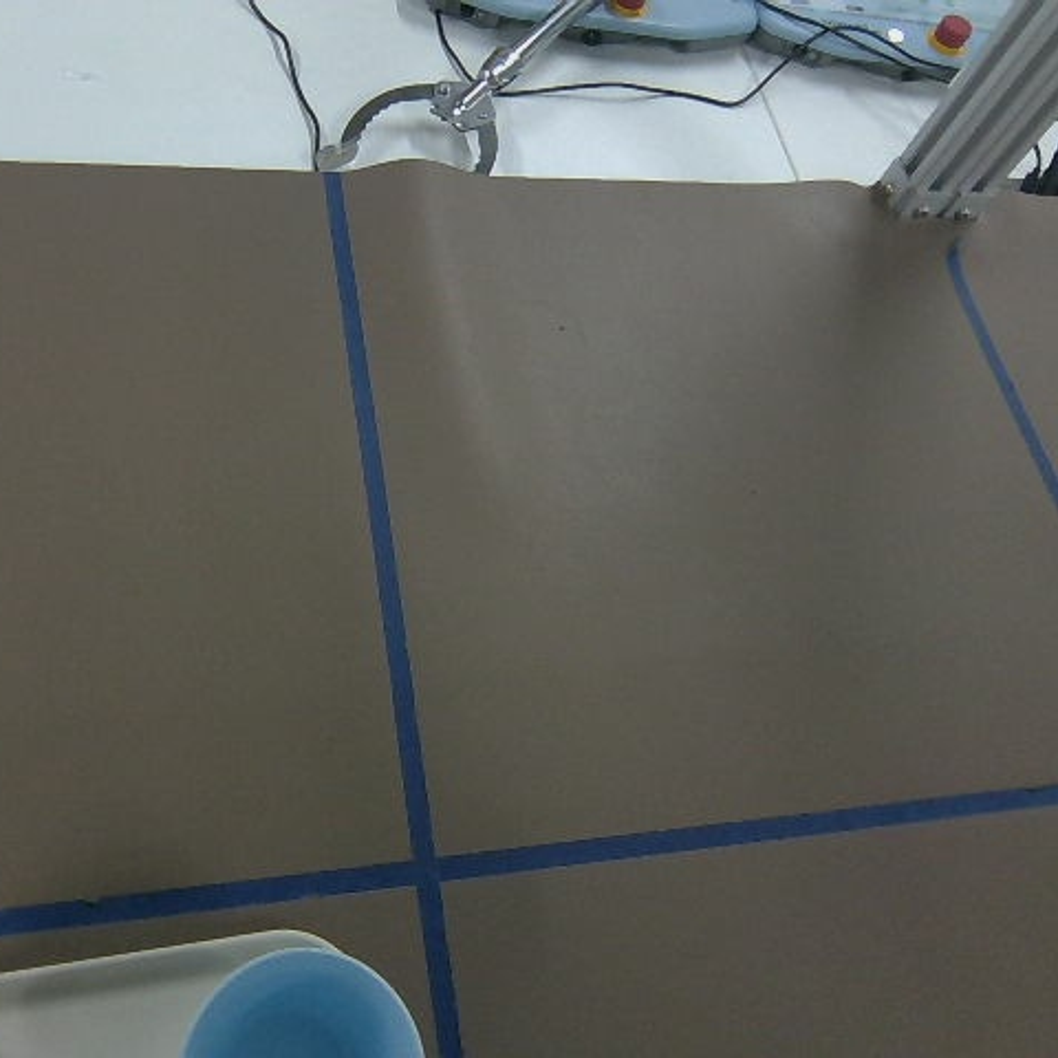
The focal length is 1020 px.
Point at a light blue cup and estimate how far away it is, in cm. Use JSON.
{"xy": [300, 1001], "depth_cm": 36.6}
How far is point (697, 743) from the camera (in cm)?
47.8
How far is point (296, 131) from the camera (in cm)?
76.2
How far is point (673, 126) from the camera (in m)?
0.844
